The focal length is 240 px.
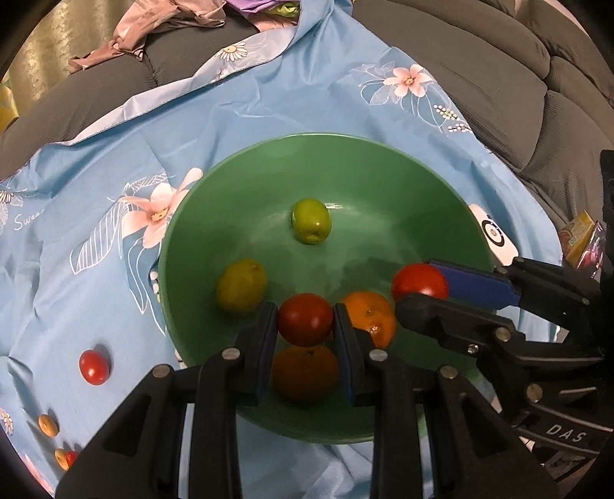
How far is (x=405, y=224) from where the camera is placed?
7.77 inches

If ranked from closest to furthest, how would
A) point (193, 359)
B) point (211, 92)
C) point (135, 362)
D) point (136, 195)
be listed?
point (193, 359)
point (135, 362)
point (136, 195)
point (211, 92)

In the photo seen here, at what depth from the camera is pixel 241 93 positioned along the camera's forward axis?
1.074 ft

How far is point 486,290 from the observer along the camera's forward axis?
0.307ft

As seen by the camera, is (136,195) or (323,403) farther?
(136,195)

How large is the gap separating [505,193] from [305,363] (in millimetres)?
439

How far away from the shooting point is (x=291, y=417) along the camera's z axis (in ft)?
0.298

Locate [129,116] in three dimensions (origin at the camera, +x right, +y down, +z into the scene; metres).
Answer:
(-0.340, -0.257, 0.294)

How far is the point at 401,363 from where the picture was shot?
0.227ft

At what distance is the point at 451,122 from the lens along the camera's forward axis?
0.358m

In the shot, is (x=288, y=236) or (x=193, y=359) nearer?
(x=193, y=359)

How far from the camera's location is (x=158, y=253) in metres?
0.157

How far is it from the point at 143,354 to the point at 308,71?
1.958 feet

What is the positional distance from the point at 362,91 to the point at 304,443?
22.74 inches

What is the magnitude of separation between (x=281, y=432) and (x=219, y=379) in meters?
0.038

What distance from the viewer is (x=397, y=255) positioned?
0.199 m

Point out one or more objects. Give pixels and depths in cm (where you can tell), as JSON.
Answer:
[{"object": "green fruit", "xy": [311, 221], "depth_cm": 18.9}, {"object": "green bowl", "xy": [368, 148], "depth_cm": 17.7}, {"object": "yellow-green fruit", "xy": [241, 291], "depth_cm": 15.2}, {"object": "loose red tomato", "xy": [93, 367]}, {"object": "blue floral cloth", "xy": [269, 108], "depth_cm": 35.1}]

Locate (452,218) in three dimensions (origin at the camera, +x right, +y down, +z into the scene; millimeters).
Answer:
(110, -25, 153)
